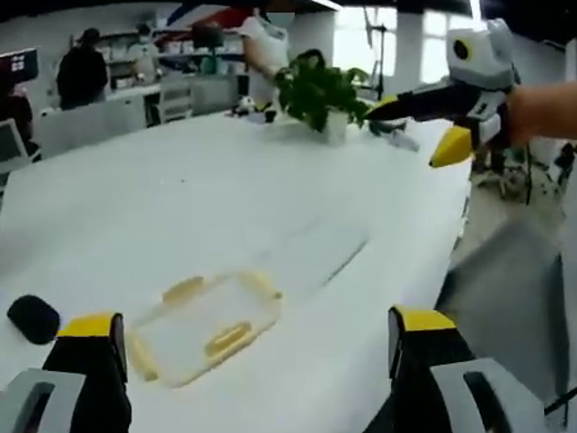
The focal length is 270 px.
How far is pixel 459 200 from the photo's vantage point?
62.0 centimetres

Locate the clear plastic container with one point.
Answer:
(208, 326)

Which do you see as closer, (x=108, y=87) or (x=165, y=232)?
(x=165, y=232)

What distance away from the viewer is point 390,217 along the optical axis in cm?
53.9

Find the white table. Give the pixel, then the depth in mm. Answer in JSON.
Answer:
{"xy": [163, 201], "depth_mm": 533}

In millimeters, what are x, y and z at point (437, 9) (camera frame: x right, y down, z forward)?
(2987, -3704, 3318)

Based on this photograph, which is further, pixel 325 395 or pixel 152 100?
pixel 152 100

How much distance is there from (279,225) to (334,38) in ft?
19.358

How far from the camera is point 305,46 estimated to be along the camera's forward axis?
5.258 meters

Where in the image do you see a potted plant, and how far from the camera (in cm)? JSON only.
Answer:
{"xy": [311, 93], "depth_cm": 82.9}

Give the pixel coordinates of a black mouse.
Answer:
[34,318]

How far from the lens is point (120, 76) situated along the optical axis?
11.850 ft

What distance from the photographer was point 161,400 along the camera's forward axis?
20.8cm

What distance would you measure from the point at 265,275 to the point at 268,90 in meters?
1.488

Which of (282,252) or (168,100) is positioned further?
(168,100)

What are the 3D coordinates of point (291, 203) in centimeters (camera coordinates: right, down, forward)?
(0.7, -2.8, 56.3)

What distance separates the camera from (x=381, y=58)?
2030 millimetres

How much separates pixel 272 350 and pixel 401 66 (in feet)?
18.541

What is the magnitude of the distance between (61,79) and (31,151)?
28.44 inches

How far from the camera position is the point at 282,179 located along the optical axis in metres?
0.658

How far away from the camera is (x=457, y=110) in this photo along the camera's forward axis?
25.6 cm
